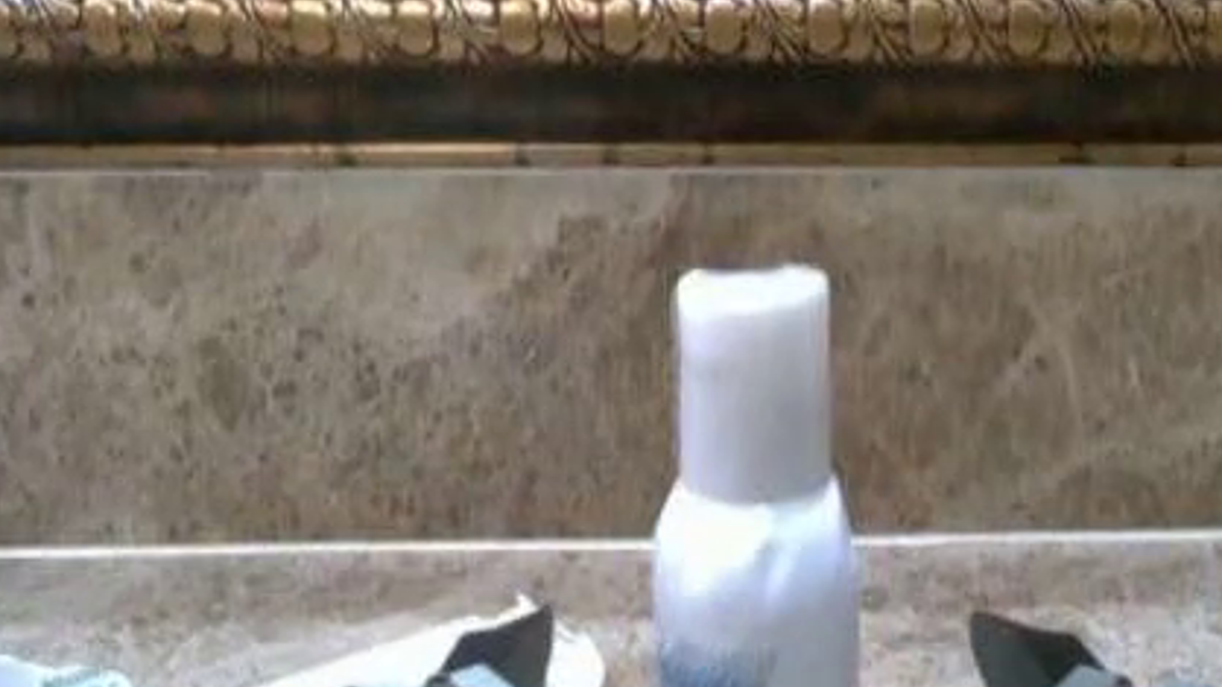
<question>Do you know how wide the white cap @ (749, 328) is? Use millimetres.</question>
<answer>27 mm</answer>
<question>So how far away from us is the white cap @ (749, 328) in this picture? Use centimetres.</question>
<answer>16 cm</answer>
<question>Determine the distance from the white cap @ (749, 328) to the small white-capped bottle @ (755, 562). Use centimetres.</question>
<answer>3 cm</answer>
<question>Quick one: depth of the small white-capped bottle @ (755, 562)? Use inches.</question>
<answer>7 in</answer>
